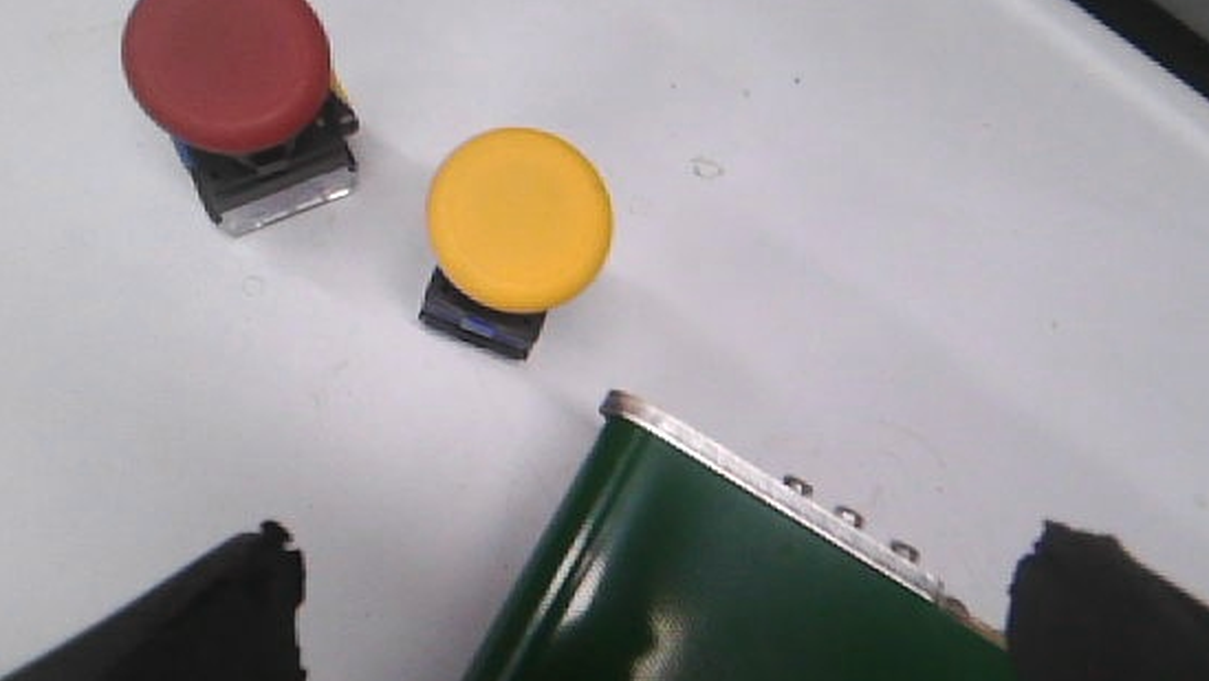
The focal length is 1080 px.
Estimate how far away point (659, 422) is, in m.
0.225
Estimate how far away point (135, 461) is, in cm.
26.5
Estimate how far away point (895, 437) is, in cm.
31.0
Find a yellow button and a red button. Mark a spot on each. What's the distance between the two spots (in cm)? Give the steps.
Yellow button: pixel (520, 206), depth ≈ 22.0 cm
Red button: pixel (227, 58), depth ≈ 21.1 cm
Offset across the image ≈ 6.2 cm
Depth offset = 22.0 - 21.1 = 0.9 cm
Total distance = √(offset across the image² + depth offset²) = √(6.2² + 0.9²) = 6.3 cm
